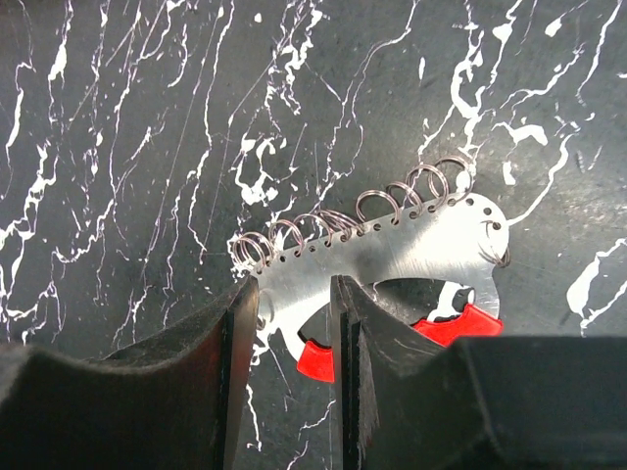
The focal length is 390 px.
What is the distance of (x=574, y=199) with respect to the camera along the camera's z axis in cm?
17.9

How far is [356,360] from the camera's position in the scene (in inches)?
3.69

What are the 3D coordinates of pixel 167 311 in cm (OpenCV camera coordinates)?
(-10.5, 5.2, 27.3)

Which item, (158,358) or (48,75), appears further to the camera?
(48,75)

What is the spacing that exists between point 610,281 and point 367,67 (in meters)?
0.16

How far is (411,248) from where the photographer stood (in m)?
0.21

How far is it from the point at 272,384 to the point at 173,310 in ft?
0.29

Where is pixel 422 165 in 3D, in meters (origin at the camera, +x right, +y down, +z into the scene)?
(0.056, -0.038, 0.200)

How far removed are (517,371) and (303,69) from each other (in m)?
0.22

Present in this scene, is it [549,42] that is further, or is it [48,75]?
[48,75]

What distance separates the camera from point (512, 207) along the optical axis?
0.618 feet

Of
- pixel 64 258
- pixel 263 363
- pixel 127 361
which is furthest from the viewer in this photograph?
pixel 64 258

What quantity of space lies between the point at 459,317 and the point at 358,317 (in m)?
0.12

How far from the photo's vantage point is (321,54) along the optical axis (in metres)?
0.21

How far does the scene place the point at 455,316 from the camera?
20.3 centimetres

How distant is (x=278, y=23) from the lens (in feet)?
0.73

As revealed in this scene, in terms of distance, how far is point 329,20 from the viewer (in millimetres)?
212

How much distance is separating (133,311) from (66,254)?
0.258 feet

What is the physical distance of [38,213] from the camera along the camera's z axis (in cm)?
31.1

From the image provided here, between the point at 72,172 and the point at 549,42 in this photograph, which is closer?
the point at 549,42

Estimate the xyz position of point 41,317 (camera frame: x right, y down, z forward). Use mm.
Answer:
(-231, 67, 323)

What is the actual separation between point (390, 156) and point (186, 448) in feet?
0.56

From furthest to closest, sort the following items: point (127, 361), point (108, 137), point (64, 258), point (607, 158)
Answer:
point (64, 258) → point (108, 137) → point (607, 158) → point (127, 361)
